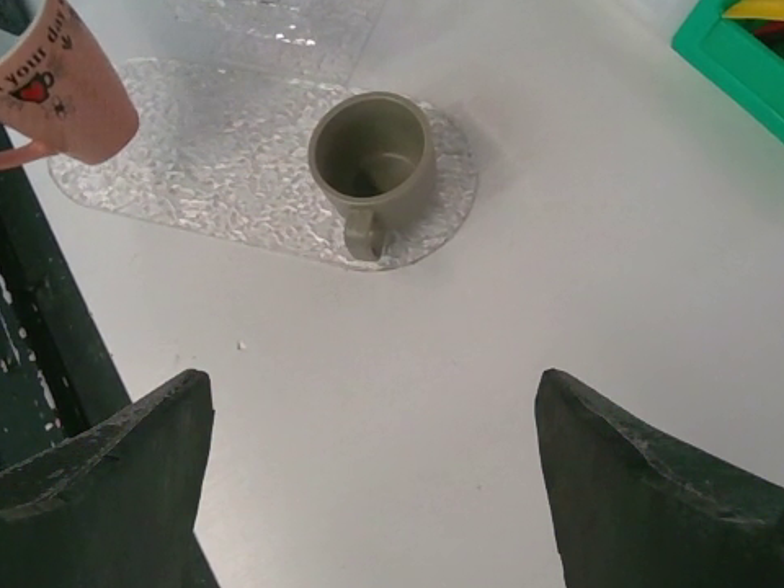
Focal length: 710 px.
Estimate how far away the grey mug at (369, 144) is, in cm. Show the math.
Real size ≈ 7.4 cm
Endpoints: (349, 101), (407, 225)
Size in pixels = √((407 - 349)² + (225 - 101)²) = 137 px
Distance = focal length × real size / size in pixels = 710 × 7.4 / 137 = 38.4 cm
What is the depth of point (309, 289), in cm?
40.6
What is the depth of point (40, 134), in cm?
36.5
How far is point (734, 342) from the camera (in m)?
0.354
